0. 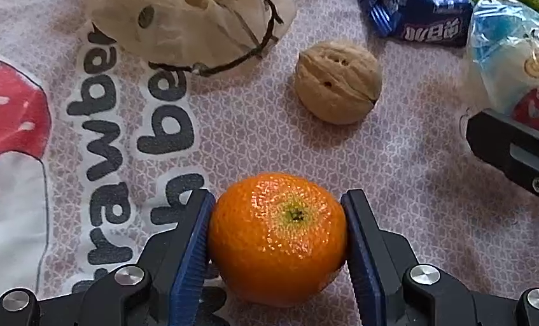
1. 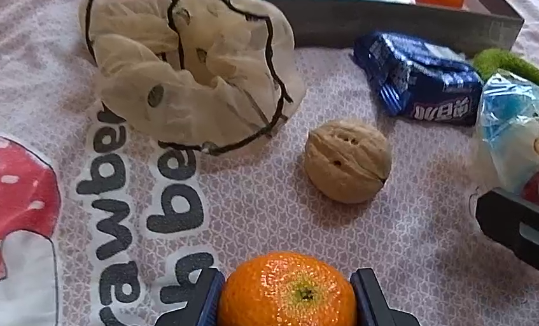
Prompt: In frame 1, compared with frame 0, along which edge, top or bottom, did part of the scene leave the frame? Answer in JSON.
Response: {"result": "bottom"}

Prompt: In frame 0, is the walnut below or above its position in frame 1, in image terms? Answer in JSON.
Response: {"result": "above"}

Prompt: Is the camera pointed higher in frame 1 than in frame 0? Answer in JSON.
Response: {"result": "yes"}

